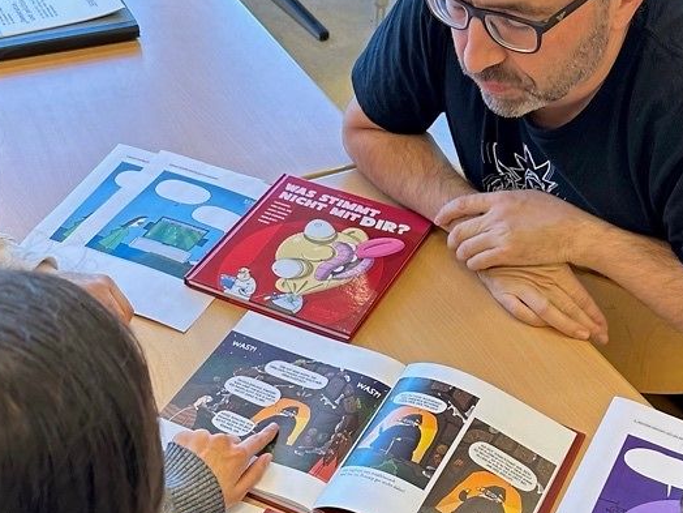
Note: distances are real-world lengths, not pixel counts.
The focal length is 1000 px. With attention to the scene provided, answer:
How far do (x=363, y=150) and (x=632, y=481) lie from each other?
1.85 feet

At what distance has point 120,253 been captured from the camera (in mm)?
1187

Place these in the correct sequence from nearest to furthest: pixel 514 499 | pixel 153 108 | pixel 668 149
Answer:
pixel 514 499
pixel 668 149
pixel 153 108

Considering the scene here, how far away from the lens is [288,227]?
122 centimetres

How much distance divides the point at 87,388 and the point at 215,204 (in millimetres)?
740

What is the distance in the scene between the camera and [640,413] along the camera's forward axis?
103 cm

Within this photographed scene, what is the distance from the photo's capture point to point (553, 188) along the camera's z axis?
1293 mm

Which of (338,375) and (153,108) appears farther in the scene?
(153,108)

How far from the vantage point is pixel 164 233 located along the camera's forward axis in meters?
1.22

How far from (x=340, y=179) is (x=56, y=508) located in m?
0.86

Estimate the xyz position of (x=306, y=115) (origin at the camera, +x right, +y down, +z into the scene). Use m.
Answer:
(-0.05, -0.20, 1.44)

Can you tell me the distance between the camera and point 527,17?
1.11 metres

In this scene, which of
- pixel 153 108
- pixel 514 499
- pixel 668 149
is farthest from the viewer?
pixel 153 108

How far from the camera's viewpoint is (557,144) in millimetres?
1234

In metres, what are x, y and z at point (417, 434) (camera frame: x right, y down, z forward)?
(0.07, 0.17, 0.98)

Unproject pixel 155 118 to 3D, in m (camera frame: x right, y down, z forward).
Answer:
(-0.26, -0.19, 1.41)

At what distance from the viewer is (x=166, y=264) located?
1.18 metres

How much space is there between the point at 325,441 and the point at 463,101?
544mm

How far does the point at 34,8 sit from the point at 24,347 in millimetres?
1182

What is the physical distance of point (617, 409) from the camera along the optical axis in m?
1.04

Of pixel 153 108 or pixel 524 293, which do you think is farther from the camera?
pixel 153 108

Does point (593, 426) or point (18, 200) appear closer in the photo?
point (593, 426)

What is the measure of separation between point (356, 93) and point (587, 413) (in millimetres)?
577
